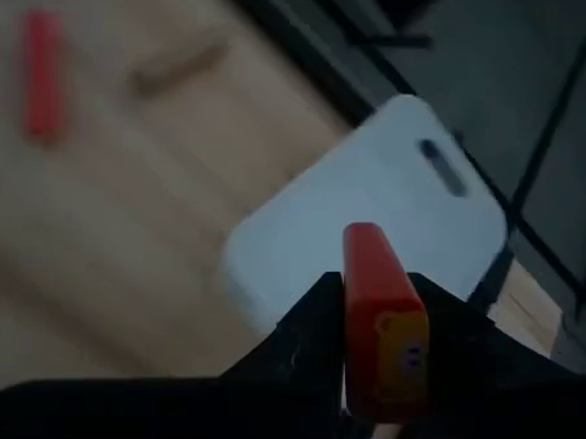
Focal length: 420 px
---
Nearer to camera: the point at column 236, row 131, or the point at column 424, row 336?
The point at column 424, row 336.
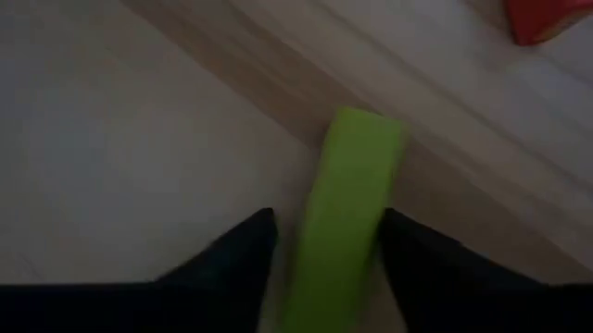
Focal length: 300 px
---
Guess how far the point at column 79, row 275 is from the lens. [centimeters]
10.3 centimetres.
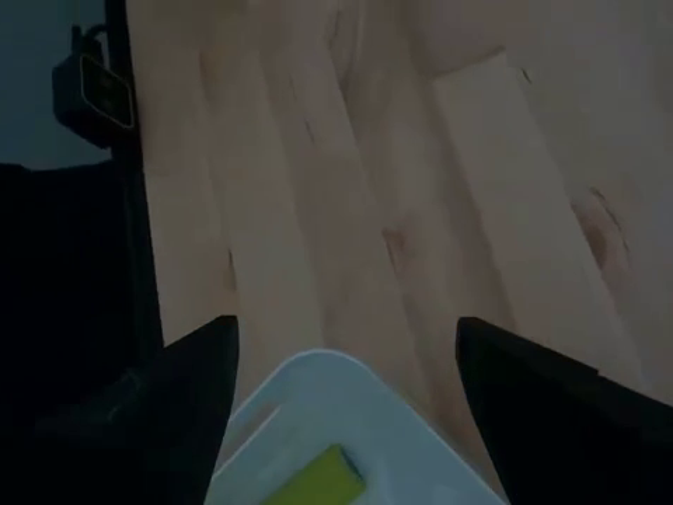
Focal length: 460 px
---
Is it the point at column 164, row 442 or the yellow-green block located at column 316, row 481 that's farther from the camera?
The yellow-green block located at column 316, row 481.
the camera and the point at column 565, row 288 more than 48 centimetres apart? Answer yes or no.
No.
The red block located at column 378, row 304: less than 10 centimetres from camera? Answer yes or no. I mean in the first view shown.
Yes.
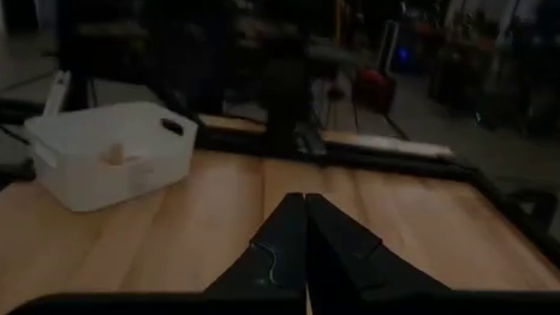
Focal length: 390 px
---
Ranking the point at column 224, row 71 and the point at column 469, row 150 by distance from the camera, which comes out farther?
The point at column 469, row 150.
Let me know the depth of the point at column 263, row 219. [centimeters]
52.0 centimetres.
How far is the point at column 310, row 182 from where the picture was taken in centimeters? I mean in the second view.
10.8 centimetres.
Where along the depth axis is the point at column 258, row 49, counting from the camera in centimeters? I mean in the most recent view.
32.2 centimetres.
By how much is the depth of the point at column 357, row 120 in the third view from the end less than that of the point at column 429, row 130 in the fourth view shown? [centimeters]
343.0 centimetres.
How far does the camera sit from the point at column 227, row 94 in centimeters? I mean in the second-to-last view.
31.5 centimetres.
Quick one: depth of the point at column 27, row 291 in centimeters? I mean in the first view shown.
24.9 centimetres.
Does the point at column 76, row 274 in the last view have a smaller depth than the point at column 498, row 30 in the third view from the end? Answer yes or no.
No.
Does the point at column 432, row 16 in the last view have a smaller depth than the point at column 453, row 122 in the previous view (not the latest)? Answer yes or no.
No.
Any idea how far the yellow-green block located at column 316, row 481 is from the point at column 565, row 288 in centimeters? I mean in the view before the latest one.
15.4 centimetres.
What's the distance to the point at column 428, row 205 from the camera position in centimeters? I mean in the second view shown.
10.8 centimetres.
